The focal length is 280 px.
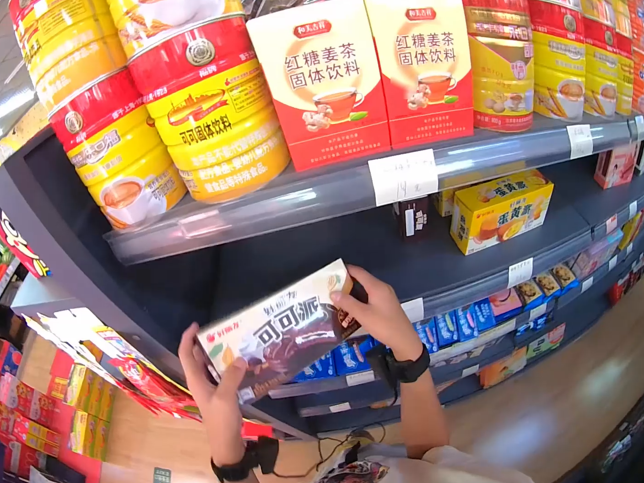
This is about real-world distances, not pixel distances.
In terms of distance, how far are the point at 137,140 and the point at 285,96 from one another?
0.527ft

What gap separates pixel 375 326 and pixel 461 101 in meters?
0.289

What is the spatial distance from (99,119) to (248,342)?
11.94 inches

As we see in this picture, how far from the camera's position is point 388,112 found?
0.810ft

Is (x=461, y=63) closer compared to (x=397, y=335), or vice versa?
(x=461, y=63)

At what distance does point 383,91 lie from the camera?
231 mm

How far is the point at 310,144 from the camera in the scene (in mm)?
258

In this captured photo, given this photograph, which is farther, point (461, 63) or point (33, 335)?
point (33, 335)

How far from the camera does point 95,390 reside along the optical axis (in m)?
1.257

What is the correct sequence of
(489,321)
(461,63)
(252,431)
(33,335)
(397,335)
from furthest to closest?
(33,335) → (252,431) → (489,321) → (397,335) → (461,63)

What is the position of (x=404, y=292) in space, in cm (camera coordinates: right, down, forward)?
(22.1, 13.6, 72.0)

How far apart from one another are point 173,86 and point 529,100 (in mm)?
378

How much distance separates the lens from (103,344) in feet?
1.184

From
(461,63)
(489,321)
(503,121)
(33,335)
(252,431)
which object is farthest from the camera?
(33,335)

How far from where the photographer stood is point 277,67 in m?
0.201

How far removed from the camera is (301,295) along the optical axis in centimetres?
36.6

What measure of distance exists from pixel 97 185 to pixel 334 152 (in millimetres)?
259

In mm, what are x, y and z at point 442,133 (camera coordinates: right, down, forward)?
(130, -110, 263)

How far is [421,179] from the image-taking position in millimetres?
268

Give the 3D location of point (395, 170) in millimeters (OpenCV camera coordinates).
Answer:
(73, -69, 265)

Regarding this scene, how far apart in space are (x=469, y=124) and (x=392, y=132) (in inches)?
3.66

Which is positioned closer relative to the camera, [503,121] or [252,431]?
[503,121]

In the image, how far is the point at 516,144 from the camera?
26.6cm
